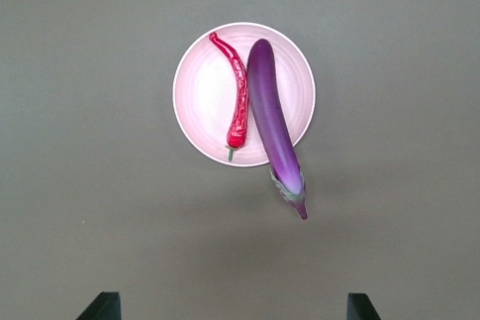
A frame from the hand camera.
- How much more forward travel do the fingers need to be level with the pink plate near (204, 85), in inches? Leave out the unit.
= 15.4
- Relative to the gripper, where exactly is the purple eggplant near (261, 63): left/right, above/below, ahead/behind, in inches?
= right by 0.5, up by 6.0, forward by 13.9
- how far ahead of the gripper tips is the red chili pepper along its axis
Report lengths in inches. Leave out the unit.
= 15.1
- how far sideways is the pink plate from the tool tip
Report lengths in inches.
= left by 2.7
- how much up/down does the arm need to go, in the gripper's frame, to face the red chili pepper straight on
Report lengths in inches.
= up by 2.5
